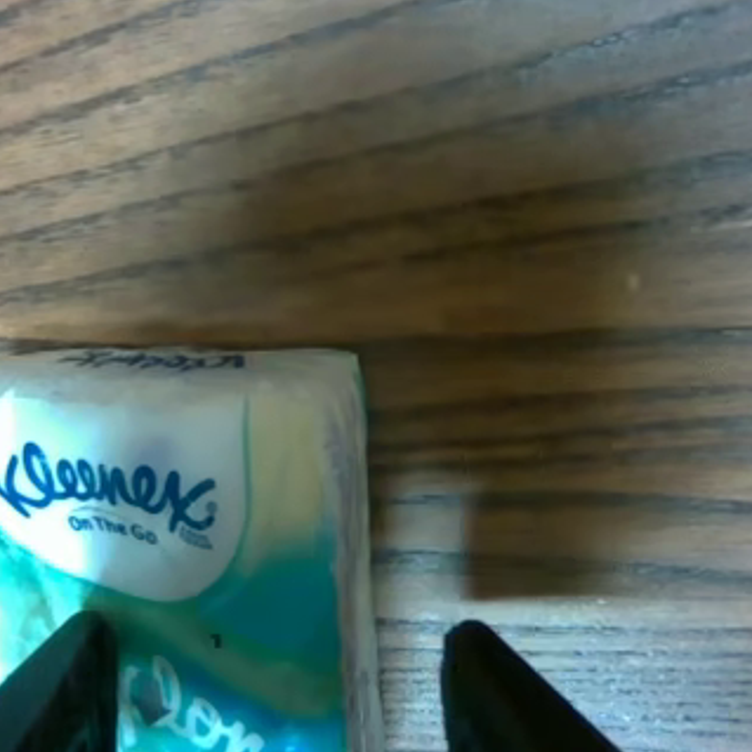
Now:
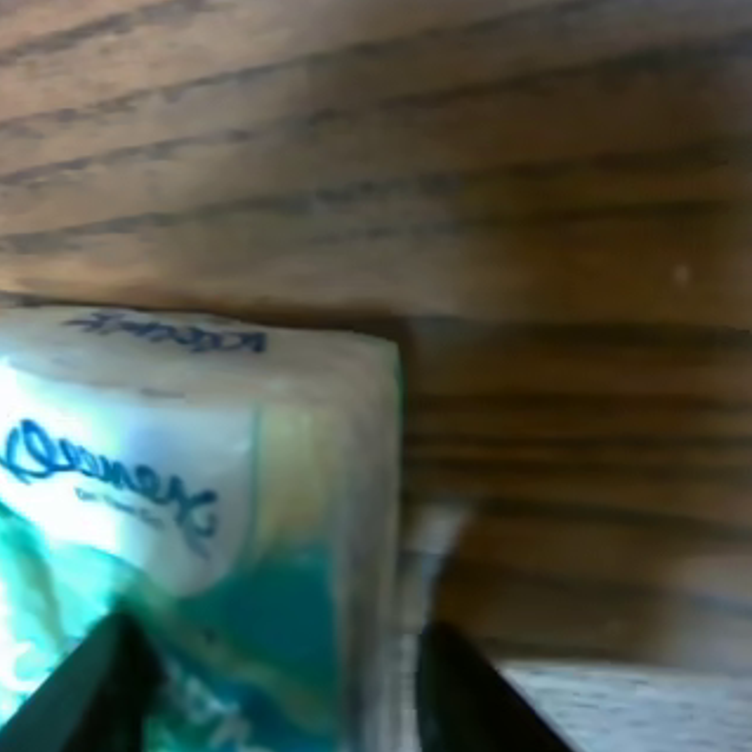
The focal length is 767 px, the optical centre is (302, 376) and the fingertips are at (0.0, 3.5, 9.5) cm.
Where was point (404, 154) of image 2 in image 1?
[388, 194]
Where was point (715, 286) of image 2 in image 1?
[659, 291]
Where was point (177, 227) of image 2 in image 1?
[186, 270]
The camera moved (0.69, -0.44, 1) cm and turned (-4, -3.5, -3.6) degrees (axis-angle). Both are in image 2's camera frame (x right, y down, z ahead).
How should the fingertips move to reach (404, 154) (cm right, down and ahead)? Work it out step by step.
Same point in image 1: (388, 194)
Lens distortion: small
With the camera's turn undone = (388, 194) rotated by (4, 3.5, 3.6) degrees = (451, 142)
Shift in x = 451 - 404 = 47 px
Pixels from centre = 451 - 302 = 149 px
Depth = (focal length · move right - pixels from centre · move ahead) / shift = (767 · 0.69 - 149 · 1) / 47 = (529.23 - 149) / 47 = 380.23 / 47 = 8.1 cm
Right of the camera = (x - centre x) · depth / focal length = (404 - 302) · 8.1 / 767 = 1.1 cm
Down from the camera = (y - centre y) · depth / focal length = (154 - 376) · 8.1 / 767 = -2.3 cm
Offset = (right, down, depth) - fingertips = (1.1, -2.3, 8.1) - (0.0, 3.5, 9.5) = (1.1, -5.8, -1.4) cm
Between the fingers? no
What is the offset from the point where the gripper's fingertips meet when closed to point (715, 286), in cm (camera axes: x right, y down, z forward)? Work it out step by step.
Same point in image 1: (659, 291)
Lens distortion: small
With the camera's turn undone = (659, 291) rotated by (4, 3.5, 3.6) degrees = (728, 258)
Shift in y = 258 - 286 = -28 px
Pixels from centre = 258 - 376 = -118 px
Depth = (focal length · move down - pixels from centre · move ahead) / shift = (767 · (-0.44) - (-118) · 1) / (-28) = (-337.48 - (-118)) / (-28) = -219.48 / (-28) = 7.8 cm
Right of the camera = (x - centre x) · depth / focal length = (715 - 302) · 7.8 / 767 = 4.2 cm
Down from the camera = (y - centre y) · depth / focal length = (286 - 376) · 7.8 / 767 = -0.9 cm
Offset = (right, down, depth) - fingertips = (4.2, -0.9, 7.8) - (0.0, 3.5, 9.5) = (4.2, -4.4, -1.7) cm
Between the fingers? no
